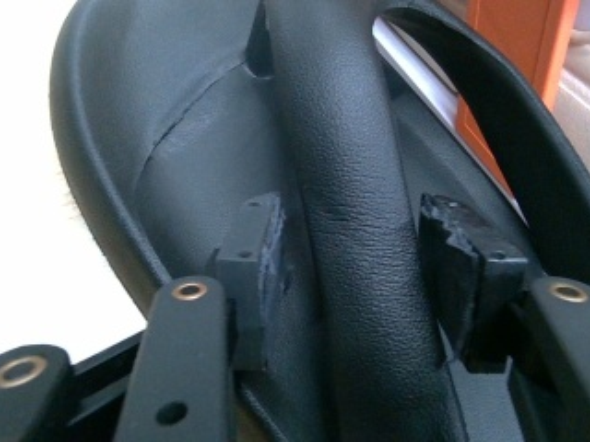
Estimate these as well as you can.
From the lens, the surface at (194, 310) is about 6.5 cm away.
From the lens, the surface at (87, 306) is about 10.9 cm away.
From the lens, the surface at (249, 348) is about 7.5 cm away.
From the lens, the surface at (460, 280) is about 7.7 cm away.
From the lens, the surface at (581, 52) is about 12.2 cm away.
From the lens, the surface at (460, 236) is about 7.9 cm away.
